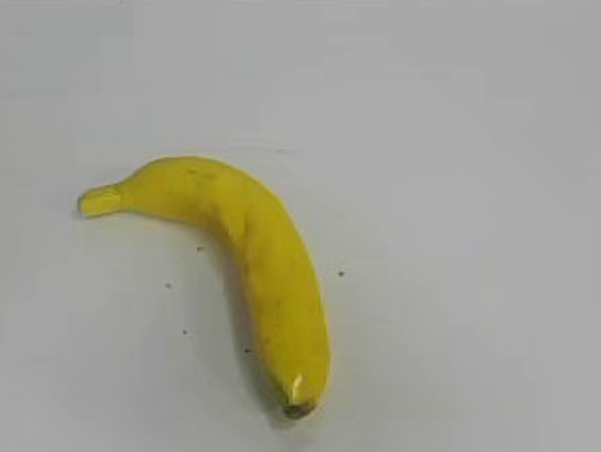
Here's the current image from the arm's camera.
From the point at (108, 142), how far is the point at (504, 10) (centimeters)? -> 27.8 cm.
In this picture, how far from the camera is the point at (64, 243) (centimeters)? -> 53.0 cm.
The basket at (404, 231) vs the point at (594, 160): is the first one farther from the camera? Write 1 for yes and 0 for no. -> Not in the image.
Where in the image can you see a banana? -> (247, 259)
